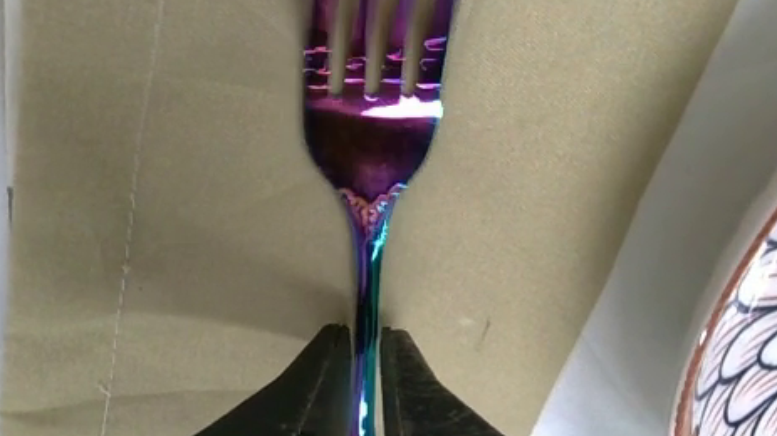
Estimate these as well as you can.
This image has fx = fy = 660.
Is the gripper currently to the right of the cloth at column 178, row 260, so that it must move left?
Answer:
yep
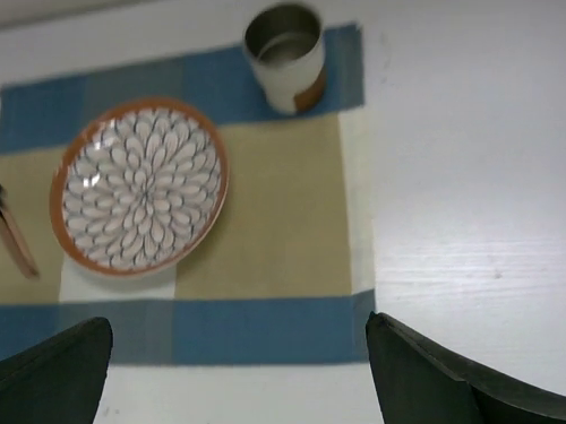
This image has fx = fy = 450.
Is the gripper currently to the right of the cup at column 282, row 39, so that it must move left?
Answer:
nope
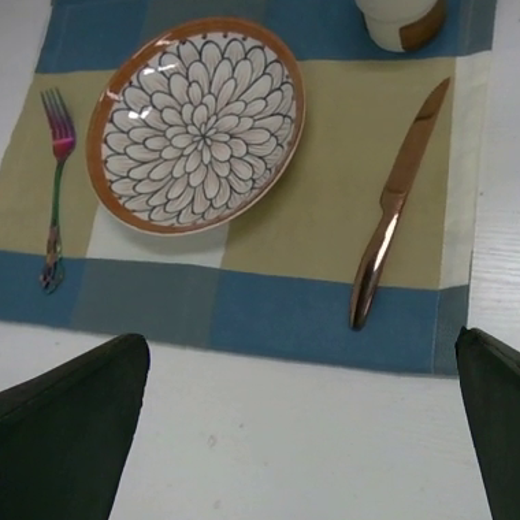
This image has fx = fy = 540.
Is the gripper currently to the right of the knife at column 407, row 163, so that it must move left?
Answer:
nope
